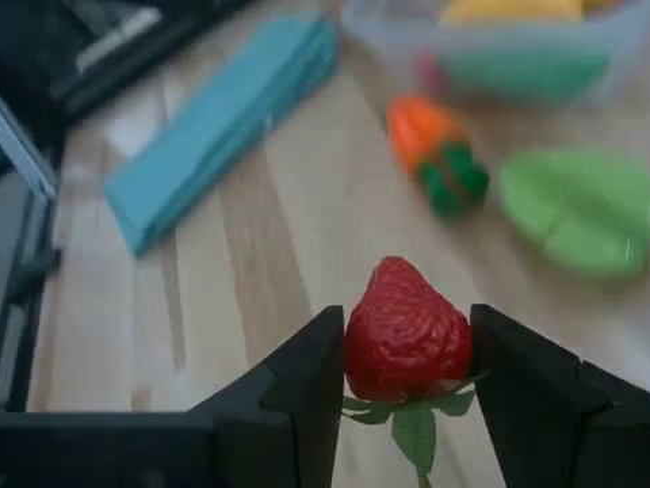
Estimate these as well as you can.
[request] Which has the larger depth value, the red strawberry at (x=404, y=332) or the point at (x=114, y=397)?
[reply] The point at (x=114, y=397) is farther.
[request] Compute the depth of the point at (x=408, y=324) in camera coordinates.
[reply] The camera is 3.7 inches from the point at (x=408, y=324).
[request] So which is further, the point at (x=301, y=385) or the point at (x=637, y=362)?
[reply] My answer is the point at (x=637, y=362).
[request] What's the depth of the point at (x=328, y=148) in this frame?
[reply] It's roughly 12.5 inches from the lens.
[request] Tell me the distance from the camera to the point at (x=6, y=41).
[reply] That's 19.9 inches.
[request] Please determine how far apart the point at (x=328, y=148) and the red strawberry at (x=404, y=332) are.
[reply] I get 9.5 inches.
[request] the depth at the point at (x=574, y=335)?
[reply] That's 7.2 inches.
